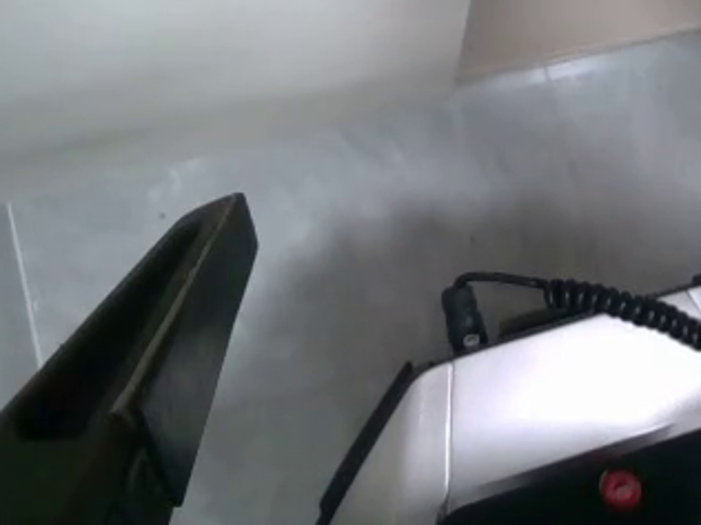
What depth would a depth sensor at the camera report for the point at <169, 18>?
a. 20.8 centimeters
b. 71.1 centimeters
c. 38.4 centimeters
c
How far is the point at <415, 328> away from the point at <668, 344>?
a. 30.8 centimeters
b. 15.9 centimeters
a
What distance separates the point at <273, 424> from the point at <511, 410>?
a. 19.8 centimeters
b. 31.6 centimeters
b
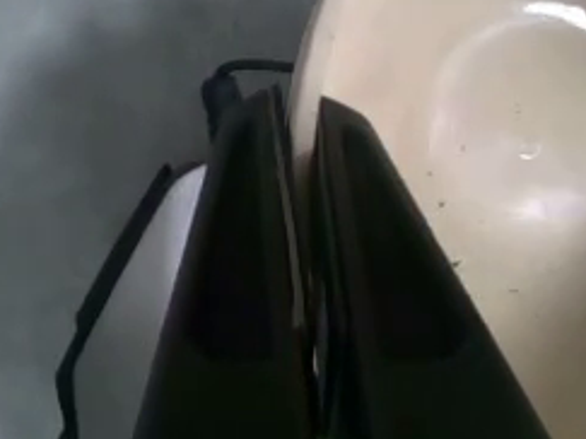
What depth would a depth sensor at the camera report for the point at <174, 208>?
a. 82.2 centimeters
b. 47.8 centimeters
b
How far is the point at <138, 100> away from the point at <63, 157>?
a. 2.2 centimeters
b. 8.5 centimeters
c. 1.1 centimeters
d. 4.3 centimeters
b
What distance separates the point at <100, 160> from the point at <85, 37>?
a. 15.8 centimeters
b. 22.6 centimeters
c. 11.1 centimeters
c
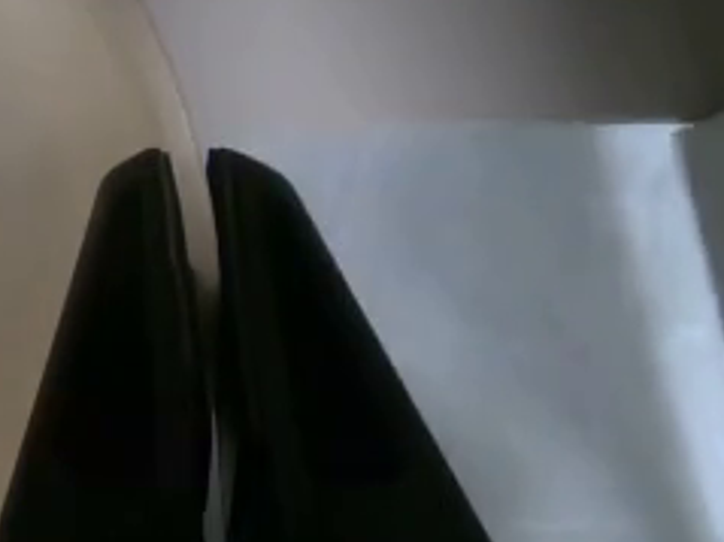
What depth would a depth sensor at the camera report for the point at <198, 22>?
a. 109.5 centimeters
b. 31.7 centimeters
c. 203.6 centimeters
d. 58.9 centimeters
d
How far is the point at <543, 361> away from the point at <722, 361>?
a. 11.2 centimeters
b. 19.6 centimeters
a
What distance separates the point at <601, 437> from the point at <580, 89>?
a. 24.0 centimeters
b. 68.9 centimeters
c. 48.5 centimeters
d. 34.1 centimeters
a
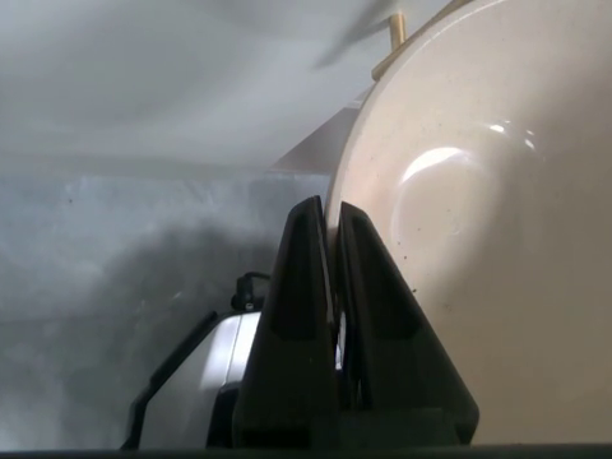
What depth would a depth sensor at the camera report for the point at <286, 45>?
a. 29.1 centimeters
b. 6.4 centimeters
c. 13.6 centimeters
a
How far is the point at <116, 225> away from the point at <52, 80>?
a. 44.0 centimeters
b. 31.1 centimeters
a
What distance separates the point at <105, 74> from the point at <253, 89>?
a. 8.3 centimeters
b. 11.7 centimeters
b
